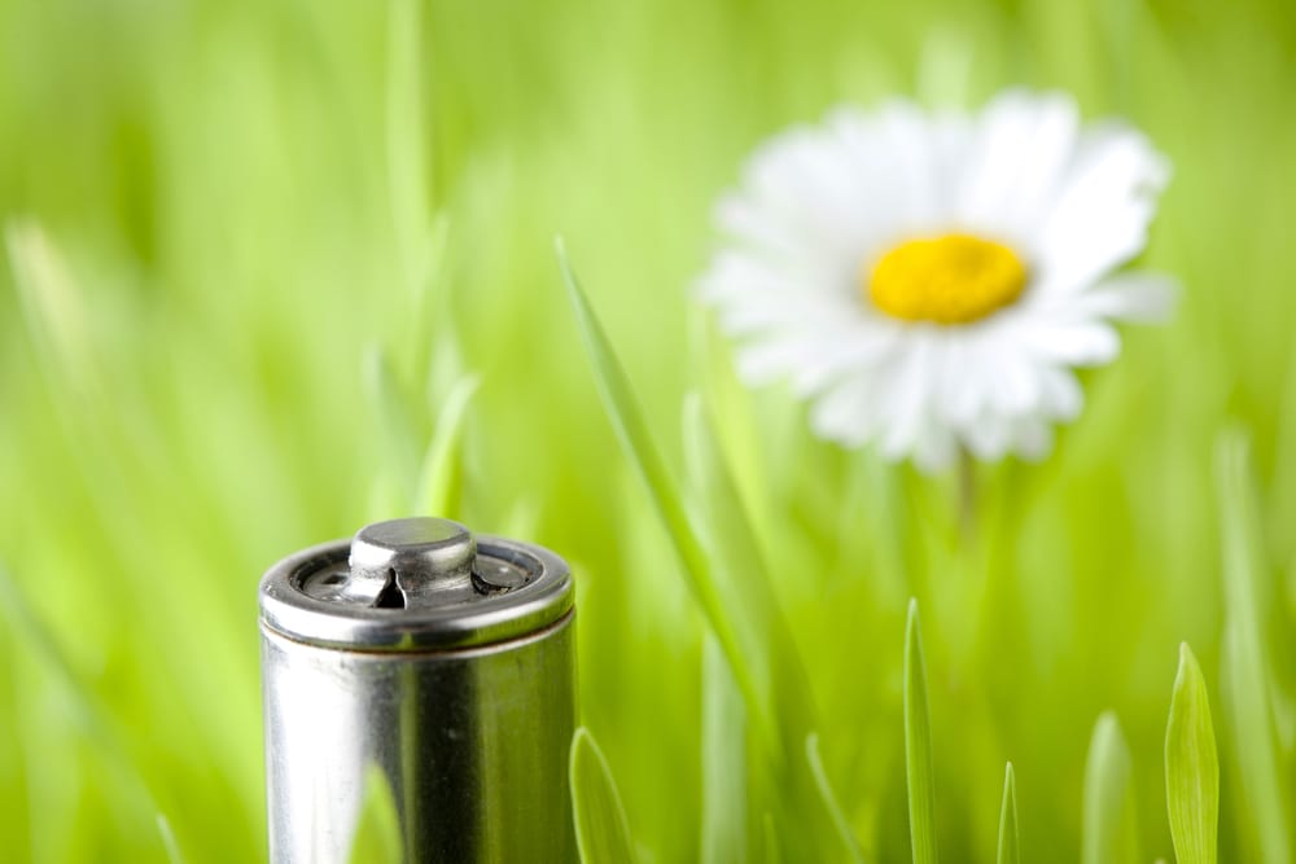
**Question:** distance camera the yellow flower center at (946, 279)
a) 5.7 centimetres
b) 13.9 centimetres
c) 3.7 centimetres
d) 8.9 centimetres
**Answer:** b

**Question:** distance camera the white daisy at (937, 270)
a) 38.1 centimetres
b) 62.7 centimetres
c) 23.1 centimetres
d) 14.0 centimetres
**Answer:** d

**Question:** distance camera the battery cap at (416, 590)
a) 18.4 centimetres
b) 36.1 centimetres
c) 9.4 centimetres
**Answer:** c

**Question:** distance camera the green blade of grass at (666, 498)
a) 10.8 centimetres
b) 18.2 centimetres
**Answer:** a

**Question:** length the yellow flower center at (946, 279) please
a) 1.1 centimetres
b) 2.4 centimetres
**Answer:** a

